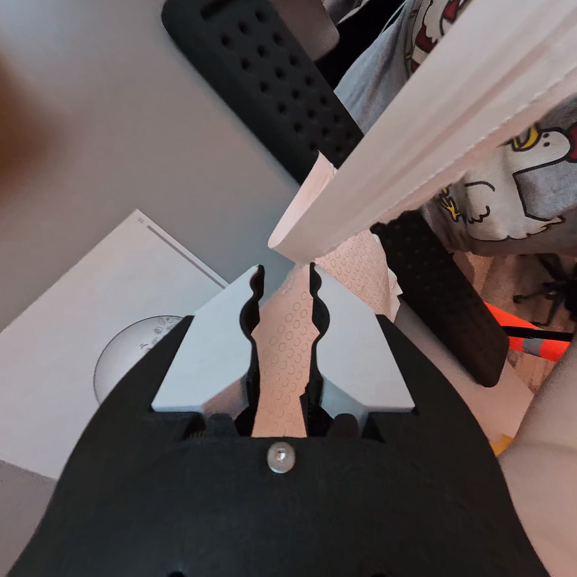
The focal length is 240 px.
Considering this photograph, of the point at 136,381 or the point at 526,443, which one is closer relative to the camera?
the point at 136,381

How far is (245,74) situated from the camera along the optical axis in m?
0.21

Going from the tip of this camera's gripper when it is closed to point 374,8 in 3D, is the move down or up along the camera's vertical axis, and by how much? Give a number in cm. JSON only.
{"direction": "up", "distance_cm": 47.1}

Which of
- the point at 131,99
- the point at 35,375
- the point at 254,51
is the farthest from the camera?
the point at 254,51

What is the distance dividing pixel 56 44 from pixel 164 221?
0.13 meters

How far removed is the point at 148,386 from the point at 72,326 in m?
0.15

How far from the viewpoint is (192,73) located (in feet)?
0.68

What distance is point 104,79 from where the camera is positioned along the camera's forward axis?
0.18m

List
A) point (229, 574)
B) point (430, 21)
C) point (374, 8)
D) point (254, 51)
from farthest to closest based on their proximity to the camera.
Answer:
point (374, 8)
point (430, 21)
point (254, 51)
point (229, 574)

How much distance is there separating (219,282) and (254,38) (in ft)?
0.70

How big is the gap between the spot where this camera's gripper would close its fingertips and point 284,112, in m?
0.17

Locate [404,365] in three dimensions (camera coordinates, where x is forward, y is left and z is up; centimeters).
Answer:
(7.4, -3.5, -2.4)

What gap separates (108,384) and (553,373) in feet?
1.34

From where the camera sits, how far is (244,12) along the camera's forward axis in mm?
207

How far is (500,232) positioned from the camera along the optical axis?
281 mm

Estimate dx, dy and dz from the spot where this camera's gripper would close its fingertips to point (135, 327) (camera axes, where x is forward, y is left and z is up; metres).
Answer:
(0.032, 0.116, -0.044)

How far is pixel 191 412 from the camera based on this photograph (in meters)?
0.06

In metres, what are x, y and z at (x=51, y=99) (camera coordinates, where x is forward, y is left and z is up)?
(0.165, 0.161, 0.128)

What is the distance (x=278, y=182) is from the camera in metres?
0.24

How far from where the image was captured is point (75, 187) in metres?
0.17

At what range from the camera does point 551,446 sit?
0.20m

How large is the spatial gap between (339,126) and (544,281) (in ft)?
9.53

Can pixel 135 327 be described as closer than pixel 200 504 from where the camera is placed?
No

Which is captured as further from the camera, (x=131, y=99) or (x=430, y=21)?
(x=430, y=21)

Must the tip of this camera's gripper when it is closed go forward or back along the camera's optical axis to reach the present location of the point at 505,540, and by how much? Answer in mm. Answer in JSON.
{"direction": "back", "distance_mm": 110}

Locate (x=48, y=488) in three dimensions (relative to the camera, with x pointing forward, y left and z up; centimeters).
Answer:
(16.0, 15.9, -13.2)

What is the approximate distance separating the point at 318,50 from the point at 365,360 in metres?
0.51
